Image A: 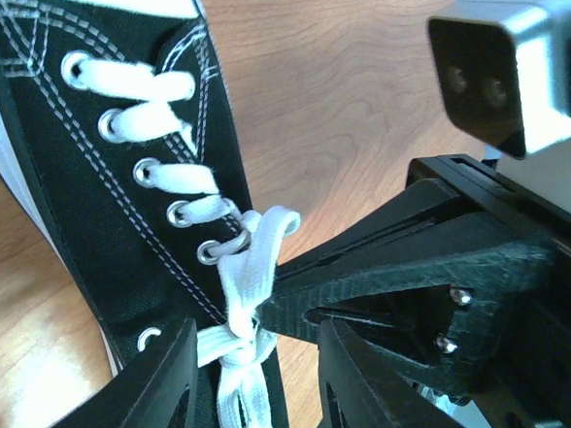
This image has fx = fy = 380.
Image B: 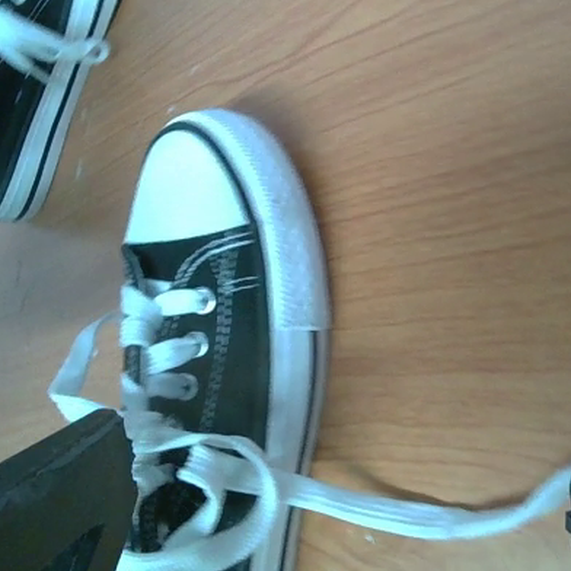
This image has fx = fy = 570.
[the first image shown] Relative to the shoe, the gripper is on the right.
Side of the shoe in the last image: left.
